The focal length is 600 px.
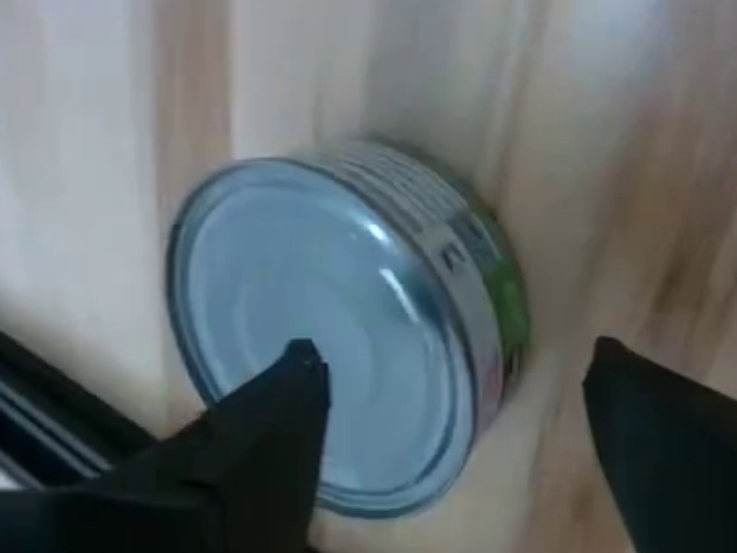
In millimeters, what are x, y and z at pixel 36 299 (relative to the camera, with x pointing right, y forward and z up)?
(-146, 271, -10)

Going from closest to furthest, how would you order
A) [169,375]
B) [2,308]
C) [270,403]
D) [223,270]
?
[270,403], [223,270], [169,375], [2,308]

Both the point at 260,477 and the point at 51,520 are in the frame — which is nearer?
the point at 51,520

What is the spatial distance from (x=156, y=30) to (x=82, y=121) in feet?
0.174

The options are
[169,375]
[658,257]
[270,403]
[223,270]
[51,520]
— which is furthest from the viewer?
[169,375]

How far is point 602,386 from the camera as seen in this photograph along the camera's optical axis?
0.094 metres

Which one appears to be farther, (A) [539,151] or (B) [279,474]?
(A) [539,151]

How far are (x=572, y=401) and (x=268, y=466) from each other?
0.270ft

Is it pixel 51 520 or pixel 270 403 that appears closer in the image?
pixel 51 520

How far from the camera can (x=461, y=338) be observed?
4.14 inches

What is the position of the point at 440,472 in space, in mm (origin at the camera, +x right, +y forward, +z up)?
(14, 117, -38)

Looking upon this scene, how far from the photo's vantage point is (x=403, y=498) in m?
0.126

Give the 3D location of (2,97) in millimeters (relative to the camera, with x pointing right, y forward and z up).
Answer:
(-135, 226, 66)

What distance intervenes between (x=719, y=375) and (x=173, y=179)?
0.154 m

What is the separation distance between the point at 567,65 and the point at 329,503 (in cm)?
10.7

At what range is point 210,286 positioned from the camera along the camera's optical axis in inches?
5.33

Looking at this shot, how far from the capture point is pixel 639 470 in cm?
8.3

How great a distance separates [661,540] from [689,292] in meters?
0.049

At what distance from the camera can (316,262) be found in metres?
0.115

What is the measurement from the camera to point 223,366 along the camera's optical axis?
0.143 metres

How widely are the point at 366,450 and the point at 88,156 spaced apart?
0.482 feet

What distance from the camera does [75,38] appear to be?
188 millimetres

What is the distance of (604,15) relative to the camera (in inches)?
3.98
